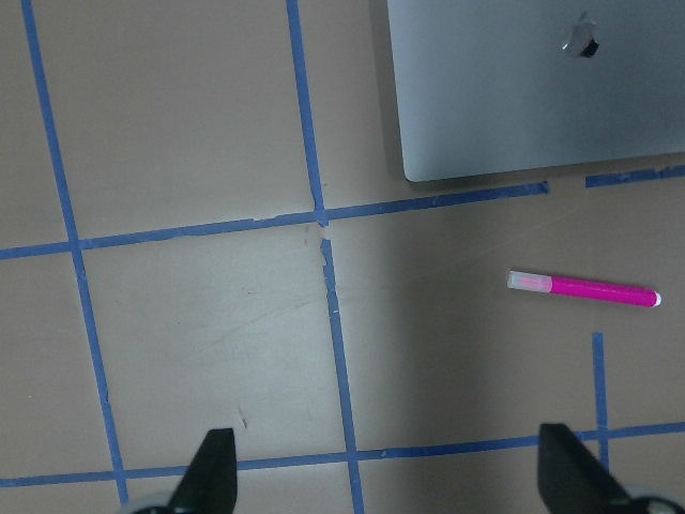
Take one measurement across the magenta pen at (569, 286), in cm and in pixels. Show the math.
Actual size: about 13.5 cm
Edge pixels: (509, 278), (660, 299)
Size in pixels = sqrt((660 - 509)^2 + (299 - 278)^2) = 152 px
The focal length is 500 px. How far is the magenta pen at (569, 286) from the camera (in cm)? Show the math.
Distance from the camera = focal length * actual size / size in pixels = 500 * 13.5 / 152 = 44.4 cm
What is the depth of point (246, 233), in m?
0.47
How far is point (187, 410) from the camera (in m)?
0.50
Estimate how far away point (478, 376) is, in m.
0.47
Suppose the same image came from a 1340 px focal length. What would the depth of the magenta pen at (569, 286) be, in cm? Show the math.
Distance from the camera = focal length * actual size / size in pixels = 1340 * 13.5 / 152 = 119.0 cm
